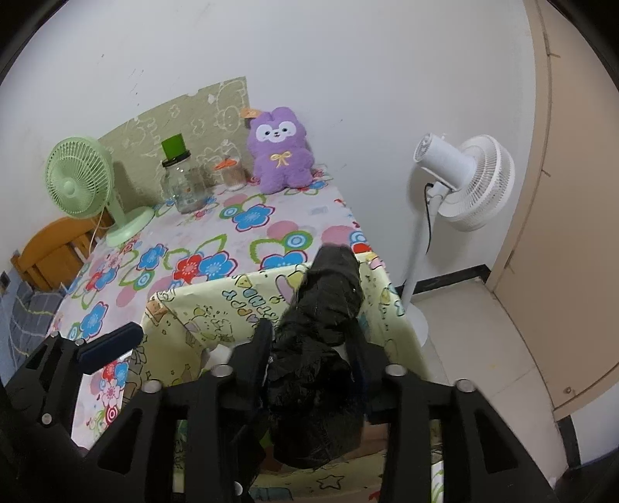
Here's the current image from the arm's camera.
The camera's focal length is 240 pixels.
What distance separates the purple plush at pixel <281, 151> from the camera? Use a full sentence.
From the viewpoint of this photo, the purple plush at pixel <281, 151> is 466 millimetres away.
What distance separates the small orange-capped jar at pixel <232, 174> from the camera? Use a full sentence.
From the viewpoint of this photo, the small orange-capped jar at pixel <232, 174> is 525 millimetres away.
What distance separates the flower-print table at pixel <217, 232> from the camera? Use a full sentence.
From the viewpoint of this photo, the flower-print table at pixel <217, 232> is 420 millimetres away.
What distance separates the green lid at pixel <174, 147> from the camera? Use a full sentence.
From the viewpoint of this photo, the green lid at pixel <174, 147> is 409 millimetres away.
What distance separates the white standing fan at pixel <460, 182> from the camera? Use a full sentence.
From the viewpoint of this photo, the white standing fan at pixel <460, 182> is 485 millimetres away.
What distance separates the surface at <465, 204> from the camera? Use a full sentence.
From the viewpoint of this photo, the surface at <465, 204> is 477 millimetres away.
